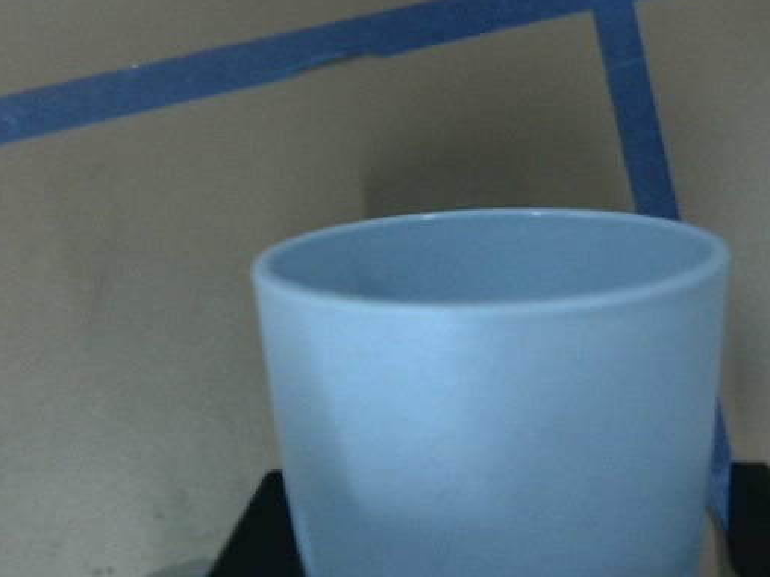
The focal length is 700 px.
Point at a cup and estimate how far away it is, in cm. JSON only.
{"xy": [485, 377], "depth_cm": 9.7}
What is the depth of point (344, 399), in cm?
10.8
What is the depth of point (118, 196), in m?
0.15
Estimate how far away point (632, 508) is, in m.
0.12
